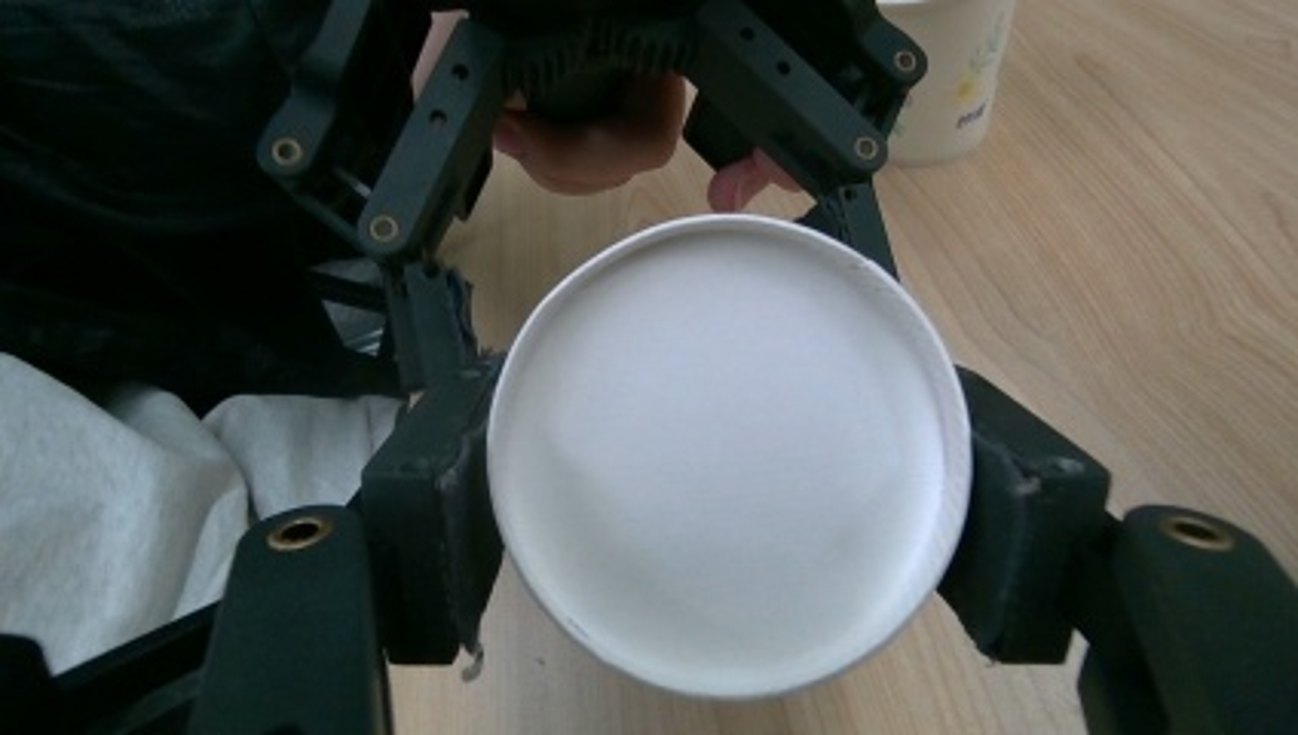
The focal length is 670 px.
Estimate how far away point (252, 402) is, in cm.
32.1
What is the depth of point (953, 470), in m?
0.07
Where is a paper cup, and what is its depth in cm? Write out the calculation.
Pixel: (727, 436)
Edges: (622, 242), (837, 672)
Span in the image = √((837 - 622)² + (672 - 242)²) = 481 px
Physical span ≈ 5.4 cm
Depth = focal length × physical span / span in the image = 670 × 5.4 / 481 = 7.5 cm
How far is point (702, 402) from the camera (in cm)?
7.8
